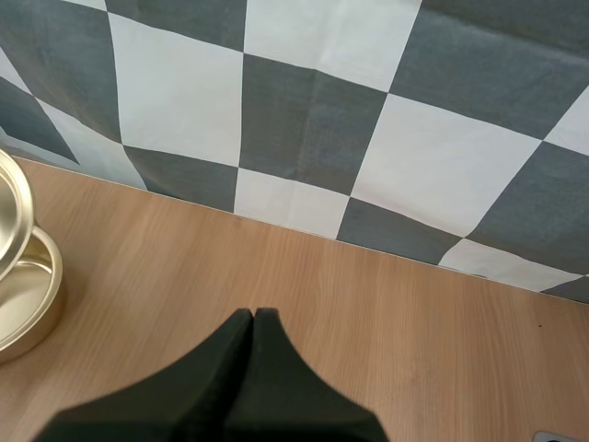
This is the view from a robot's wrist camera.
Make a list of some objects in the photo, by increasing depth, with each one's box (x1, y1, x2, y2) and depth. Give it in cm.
gold metal lid: [0, 149, 34, 280], 32.9 cm
gold metal pot: [0, 150, 64, 363], 36.7 cm
gold metal lid: [0, 227, 64, 363], 36.7 cm
black and white checkered cloth: [0, 0, 589, 302], 37.1 cm

